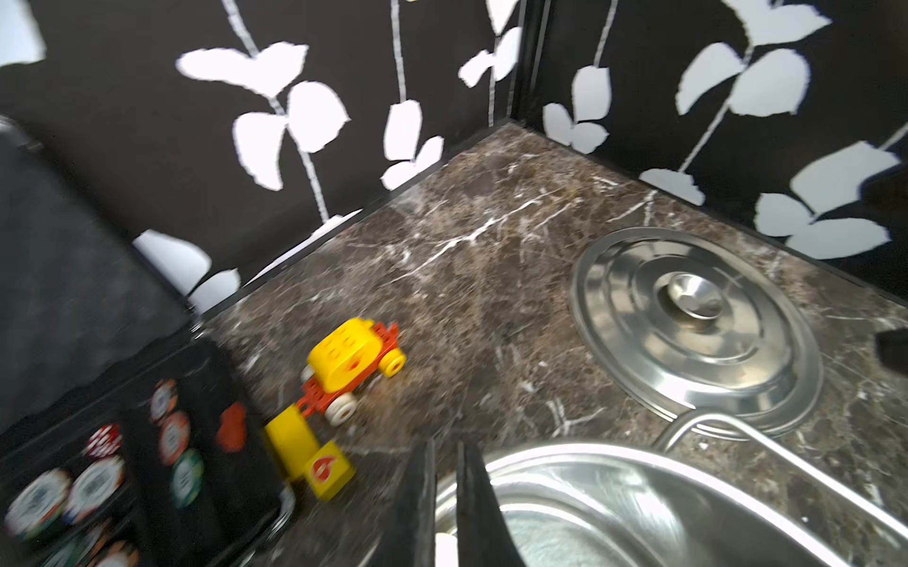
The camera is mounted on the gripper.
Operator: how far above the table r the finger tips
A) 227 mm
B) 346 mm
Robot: A
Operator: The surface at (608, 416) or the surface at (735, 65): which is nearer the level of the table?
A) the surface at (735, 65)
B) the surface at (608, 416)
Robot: B
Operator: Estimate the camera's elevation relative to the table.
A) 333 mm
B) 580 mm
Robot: A
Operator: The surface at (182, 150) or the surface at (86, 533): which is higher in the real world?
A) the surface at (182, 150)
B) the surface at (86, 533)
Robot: A
